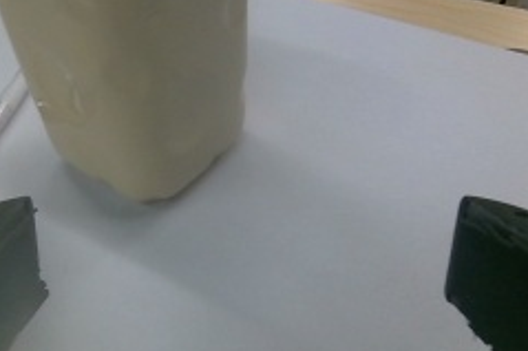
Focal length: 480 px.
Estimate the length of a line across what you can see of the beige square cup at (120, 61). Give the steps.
True size ≈ 9.3 cm
Edge pixels: (18, 61), (244, 61)
Size in pixels = 244 - 18 = 226 px
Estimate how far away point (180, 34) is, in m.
0.168
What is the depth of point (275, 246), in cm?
20.6
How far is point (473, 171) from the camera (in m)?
0.228
